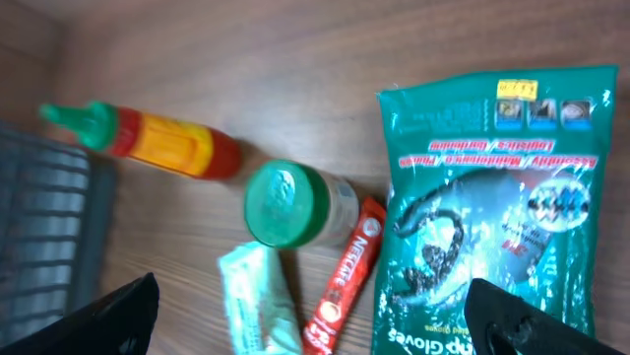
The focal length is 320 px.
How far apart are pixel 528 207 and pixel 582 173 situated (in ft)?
0.111

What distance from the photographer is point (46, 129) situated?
2.353 feet

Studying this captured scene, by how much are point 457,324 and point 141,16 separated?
66.8cm

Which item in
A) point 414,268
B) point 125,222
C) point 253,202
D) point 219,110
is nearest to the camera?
point 414,268

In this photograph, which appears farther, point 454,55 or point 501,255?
point 454,55

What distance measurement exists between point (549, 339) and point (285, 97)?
32.9 cm

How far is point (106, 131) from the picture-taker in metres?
0.259

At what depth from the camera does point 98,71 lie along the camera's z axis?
63.1cm

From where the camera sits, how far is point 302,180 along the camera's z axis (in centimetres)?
22.9

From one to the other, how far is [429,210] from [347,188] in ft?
0.278

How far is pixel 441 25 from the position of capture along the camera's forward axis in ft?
0.910

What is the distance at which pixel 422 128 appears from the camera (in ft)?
0.713

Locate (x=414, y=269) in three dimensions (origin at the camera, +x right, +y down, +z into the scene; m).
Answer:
(0.069, 0.063, 0.215)

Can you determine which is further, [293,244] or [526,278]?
[293,244]

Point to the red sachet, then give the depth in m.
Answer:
(345,276), 0.273 m

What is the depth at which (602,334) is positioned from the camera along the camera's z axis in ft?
0.636

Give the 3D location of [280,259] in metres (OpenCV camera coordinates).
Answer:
(-0.033, 0.085, 0.327)

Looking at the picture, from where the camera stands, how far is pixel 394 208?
0.230 metres

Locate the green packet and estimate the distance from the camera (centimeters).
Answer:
(492, 198), 19.5 centimeters
